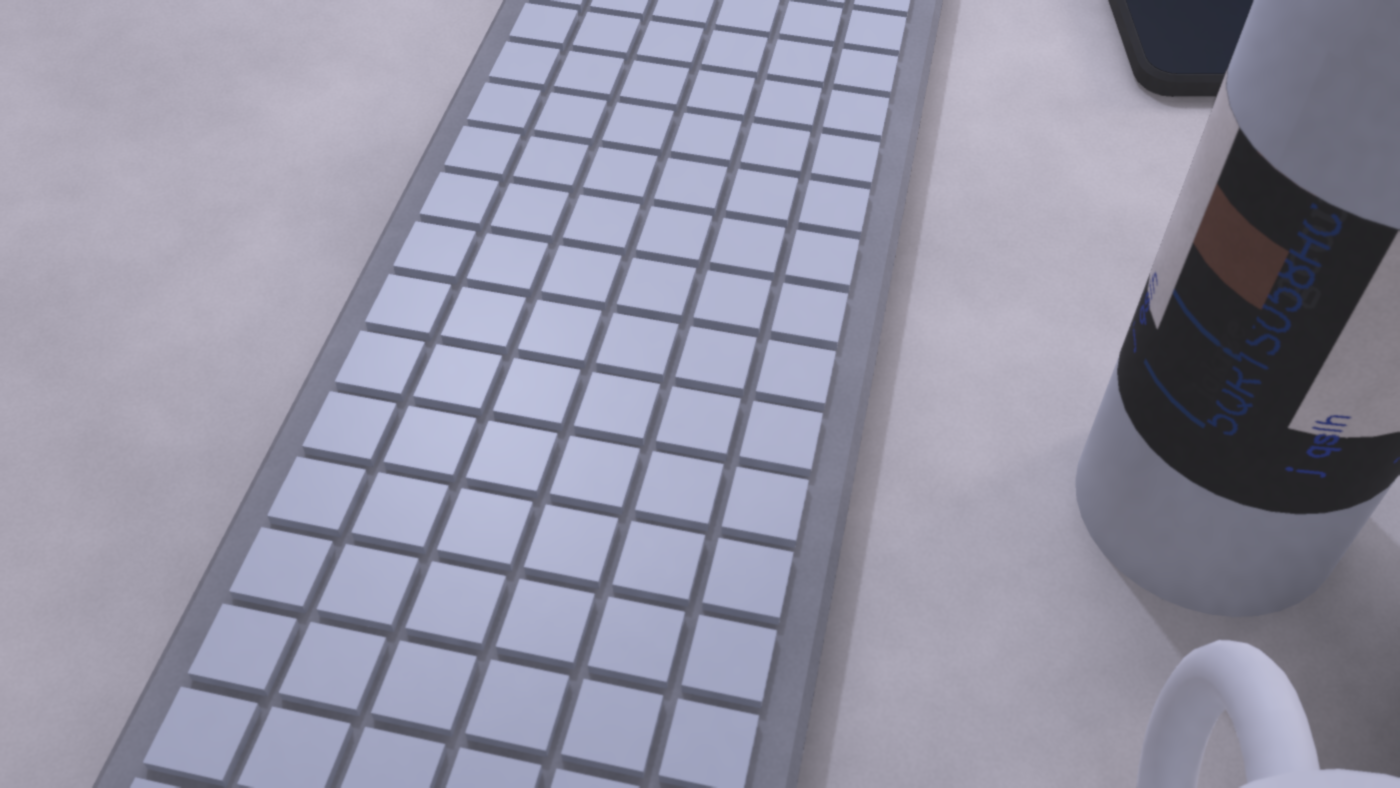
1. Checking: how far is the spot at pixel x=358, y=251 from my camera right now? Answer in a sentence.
The estimated depth of the spot at pixel x=358, y=251 from the camera is 367 millimeters.
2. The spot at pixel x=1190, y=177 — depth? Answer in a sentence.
The camera sees the spot at pixel x=1190, y=177 at a depth of 250 millimeters.
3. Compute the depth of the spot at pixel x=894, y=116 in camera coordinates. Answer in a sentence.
The spot at pixel x=894, y=116 lies at roughly 383 millimeters from the camera.
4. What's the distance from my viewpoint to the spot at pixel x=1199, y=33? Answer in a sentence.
Seen from the camera, the spot at pixel x=1199, y=33 lies at a depth of 417 millimeters.
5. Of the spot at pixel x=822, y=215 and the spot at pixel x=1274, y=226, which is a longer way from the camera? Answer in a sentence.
Between the spot at pixel x=822, y=215 and the spot at pixel x=1274, y=226, the more distant from the lens is the spot at pixel x=822, y=215.
